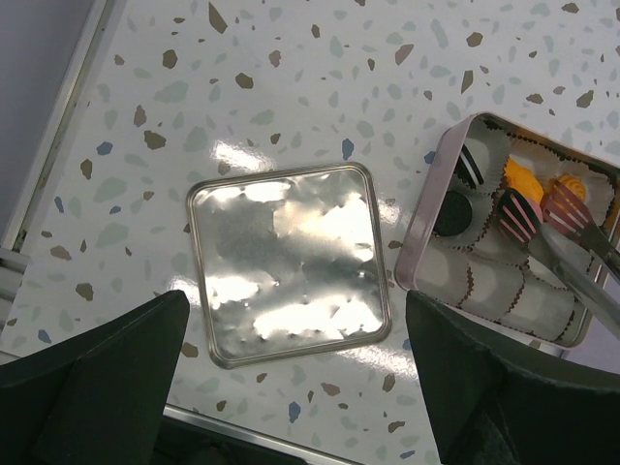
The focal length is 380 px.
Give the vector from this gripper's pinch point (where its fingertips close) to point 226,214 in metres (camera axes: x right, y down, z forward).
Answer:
(-0.081, -0.045, 0.227)

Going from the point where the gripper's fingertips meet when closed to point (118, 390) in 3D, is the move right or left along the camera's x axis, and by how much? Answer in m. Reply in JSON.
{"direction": "left", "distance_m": 0.042}

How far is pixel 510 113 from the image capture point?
0.402 meters

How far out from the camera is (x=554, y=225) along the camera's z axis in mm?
375

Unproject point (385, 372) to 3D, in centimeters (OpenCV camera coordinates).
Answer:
(7.2, 14.2, 39.2)

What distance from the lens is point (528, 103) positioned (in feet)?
1.324

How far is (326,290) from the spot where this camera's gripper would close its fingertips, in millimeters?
239

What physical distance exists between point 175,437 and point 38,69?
0.387 meters

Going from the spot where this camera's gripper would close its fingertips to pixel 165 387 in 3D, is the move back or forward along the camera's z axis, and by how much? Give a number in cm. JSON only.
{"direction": "back", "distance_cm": 2.4}

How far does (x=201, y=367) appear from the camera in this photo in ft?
1.230

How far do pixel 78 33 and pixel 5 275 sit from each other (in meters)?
0.254

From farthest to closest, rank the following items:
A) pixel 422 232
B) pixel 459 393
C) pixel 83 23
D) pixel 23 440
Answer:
pixel 83 23, pixel 422 232, pixel 459 393, pixel 23 440

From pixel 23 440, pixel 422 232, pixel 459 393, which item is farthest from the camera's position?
pixel 422 232

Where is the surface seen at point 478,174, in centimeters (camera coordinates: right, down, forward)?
(15.3, -5.8, 35.6)

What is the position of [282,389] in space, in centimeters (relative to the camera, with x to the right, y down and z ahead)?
(-3.4, 15.7, 38.3)

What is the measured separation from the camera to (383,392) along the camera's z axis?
39.2 cm

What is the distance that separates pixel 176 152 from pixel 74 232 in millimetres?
125

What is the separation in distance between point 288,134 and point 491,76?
22.7 centimetres

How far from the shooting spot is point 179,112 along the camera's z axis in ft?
1.216

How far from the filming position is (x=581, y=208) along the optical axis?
35.8cm

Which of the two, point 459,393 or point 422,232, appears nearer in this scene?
point 459,393

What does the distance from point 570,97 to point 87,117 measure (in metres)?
0.503

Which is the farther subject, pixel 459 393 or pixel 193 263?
pixel 193 263

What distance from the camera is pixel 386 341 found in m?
0.392

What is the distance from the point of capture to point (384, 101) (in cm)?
38.9

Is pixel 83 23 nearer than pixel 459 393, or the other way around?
pixel 459 393

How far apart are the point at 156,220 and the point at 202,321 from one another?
10.9 cm
